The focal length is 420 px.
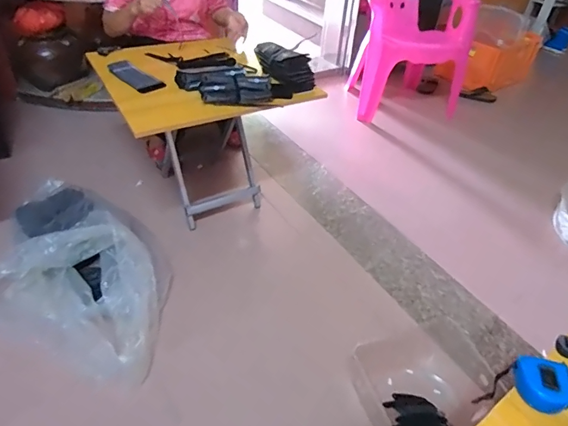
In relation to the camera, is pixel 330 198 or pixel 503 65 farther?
pixel 503 65

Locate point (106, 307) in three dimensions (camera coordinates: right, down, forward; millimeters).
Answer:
(-461, 239, 1141)

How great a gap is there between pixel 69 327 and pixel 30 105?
146.8cm

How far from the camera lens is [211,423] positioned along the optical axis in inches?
44.34

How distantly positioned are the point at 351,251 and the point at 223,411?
647 mm

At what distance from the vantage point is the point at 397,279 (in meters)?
1.408

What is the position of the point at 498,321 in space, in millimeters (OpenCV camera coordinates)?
(652, 326, 1289)

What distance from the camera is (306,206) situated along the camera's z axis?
1.665 meters

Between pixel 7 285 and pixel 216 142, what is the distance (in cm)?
89.2

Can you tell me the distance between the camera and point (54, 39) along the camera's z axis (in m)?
1.960

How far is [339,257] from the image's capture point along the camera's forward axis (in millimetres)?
1504

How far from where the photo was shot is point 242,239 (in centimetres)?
155.8

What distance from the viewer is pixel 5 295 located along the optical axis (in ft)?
3.901

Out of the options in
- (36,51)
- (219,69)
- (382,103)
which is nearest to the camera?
(219,69)

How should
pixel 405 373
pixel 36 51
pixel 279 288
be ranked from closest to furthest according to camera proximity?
pixel 405 373, pixel 279 288, pixel 36 51

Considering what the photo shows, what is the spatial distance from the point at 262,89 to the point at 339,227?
63.2 cm

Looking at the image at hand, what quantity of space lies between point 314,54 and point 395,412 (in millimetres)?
2397

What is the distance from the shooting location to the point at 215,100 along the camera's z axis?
1.166 meters

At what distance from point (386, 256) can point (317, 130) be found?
110.8 cm

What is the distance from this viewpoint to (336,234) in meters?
1.566

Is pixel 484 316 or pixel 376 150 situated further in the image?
pixel 376 150

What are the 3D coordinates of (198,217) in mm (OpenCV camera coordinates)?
(-300, 10, 1505)

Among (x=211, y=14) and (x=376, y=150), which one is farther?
(x=376, y=150)
